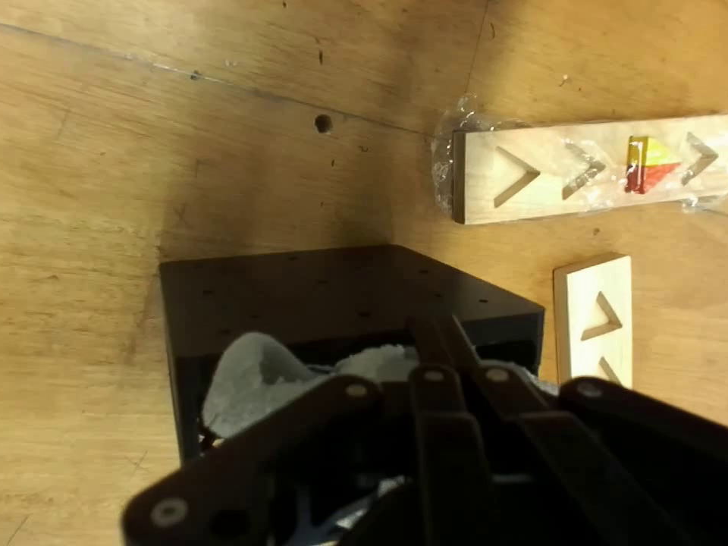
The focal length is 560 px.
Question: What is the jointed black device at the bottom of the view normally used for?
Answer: It is a gripper, normally used for grasping and holding objects.

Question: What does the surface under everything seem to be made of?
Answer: It seems to be made of wood, with visible grain and a few seams.

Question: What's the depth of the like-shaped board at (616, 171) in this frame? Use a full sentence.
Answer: Measured from the camera, the like-shaped board at (616, 171) is 357 mm away.

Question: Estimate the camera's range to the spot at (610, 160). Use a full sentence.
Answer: The distance from the camera to the spot at (610, 160) is 354 mm.

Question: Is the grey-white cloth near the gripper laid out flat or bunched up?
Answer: It looks bunched up and crumpled.

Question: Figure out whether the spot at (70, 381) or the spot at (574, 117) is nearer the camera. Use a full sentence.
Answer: When the spot at (574, 117) and the spot at (70, 381) are compared by distance to the camera, the closer is the spot at (70, 381).

